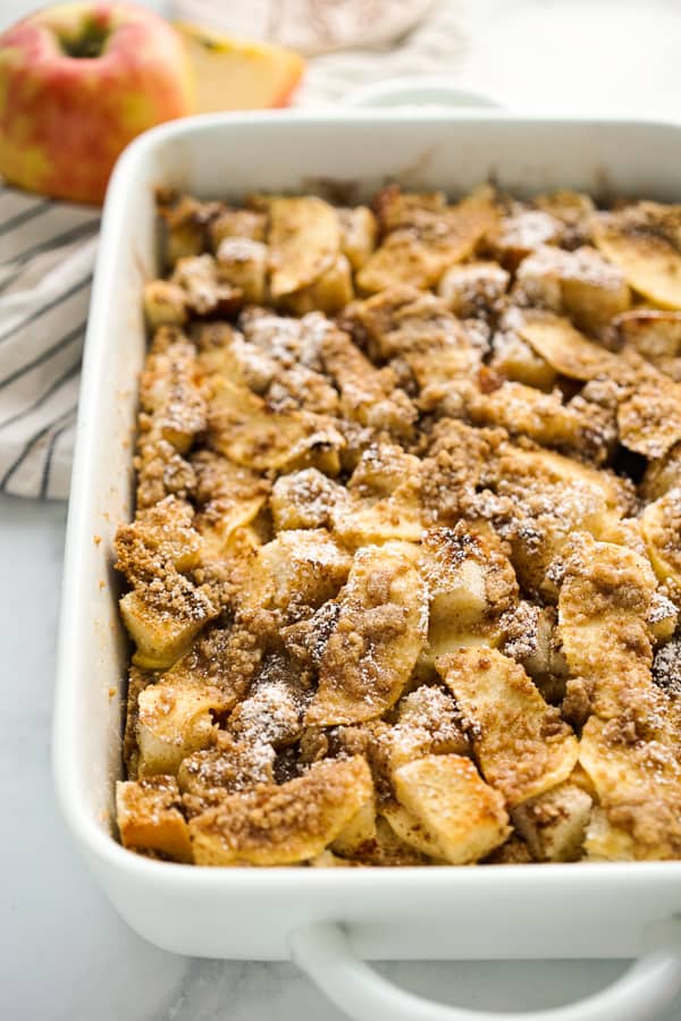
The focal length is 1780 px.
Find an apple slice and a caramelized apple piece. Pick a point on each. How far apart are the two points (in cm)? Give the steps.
Apple slice: at (238, 70), depth ≈ 74.9 cm
Caramelized apple piece: at (371, 638), depth ≈ 53.8 cm
Gap across the image ≈ 22.9 cm
Depth gap = 74.9 − 53.8 = 21.1 cm
Distance = √(gap across the image² + depth gap²) = √(22.9² + 21.1²) = 31.1 cm
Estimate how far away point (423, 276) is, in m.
0.639
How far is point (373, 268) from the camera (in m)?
0.646
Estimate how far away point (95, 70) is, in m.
0.698
